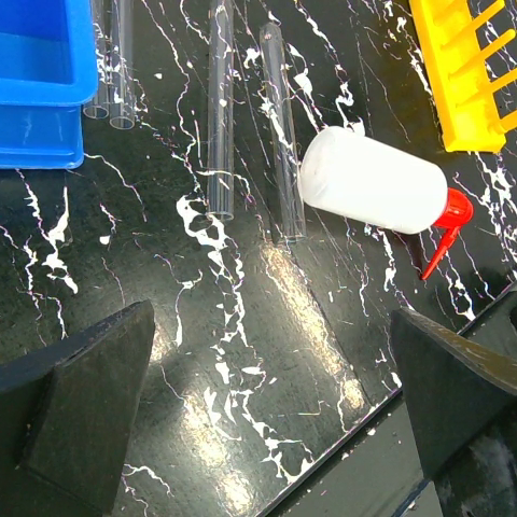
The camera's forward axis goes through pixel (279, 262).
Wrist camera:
so where's the squeeze bottle relative to the camera? x, y, z please, in metres, axes x right, y down, z forward.
(0.053, -0.059, 0.290)
